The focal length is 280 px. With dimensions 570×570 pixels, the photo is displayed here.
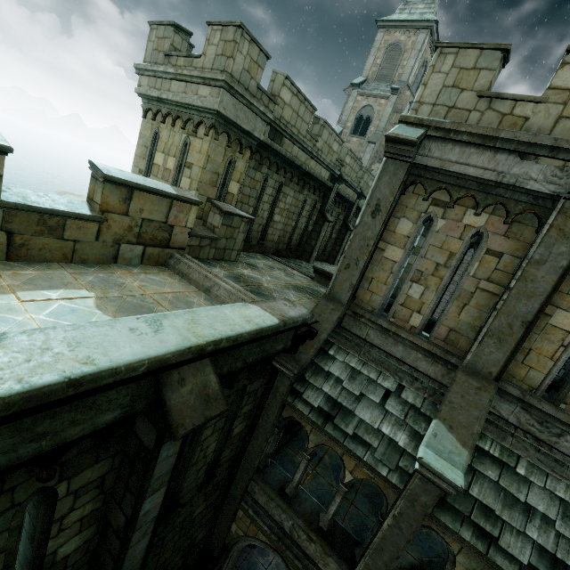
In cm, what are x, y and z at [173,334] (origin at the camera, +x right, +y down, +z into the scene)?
(-131, 58, 333)

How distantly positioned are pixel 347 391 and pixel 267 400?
6.10ft

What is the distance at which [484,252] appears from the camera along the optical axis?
18.5ft

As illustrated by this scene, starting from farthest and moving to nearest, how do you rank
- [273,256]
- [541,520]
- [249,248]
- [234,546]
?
[273,256], [249,248], [234,546], [541,520]

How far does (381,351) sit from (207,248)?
5323mm

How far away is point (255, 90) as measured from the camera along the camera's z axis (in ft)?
27.0

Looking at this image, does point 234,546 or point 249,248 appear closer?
point 234,546

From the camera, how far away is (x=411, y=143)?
5641mm

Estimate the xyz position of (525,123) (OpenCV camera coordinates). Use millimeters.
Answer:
(4293, -2891, 5098)

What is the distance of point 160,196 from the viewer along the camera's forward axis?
20.7 ft

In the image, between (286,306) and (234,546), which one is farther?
(234,546)

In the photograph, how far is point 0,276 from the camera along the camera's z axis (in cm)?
422

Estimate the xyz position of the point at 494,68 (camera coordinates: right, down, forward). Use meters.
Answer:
(3.91, -4.04, 5.31)

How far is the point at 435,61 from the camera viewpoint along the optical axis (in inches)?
228

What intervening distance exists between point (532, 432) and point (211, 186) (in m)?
9.60

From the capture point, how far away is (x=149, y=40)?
8906mm

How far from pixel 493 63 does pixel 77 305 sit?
27.3ft

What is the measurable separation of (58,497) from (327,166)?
13197 millimetres

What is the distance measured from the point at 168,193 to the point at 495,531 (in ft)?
28.7

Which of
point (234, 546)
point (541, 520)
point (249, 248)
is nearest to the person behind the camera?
point (541, 520)

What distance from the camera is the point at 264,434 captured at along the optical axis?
6.71 metres

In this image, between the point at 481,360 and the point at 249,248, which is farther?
the point at 249,248

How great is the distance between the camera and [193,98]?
7.97m
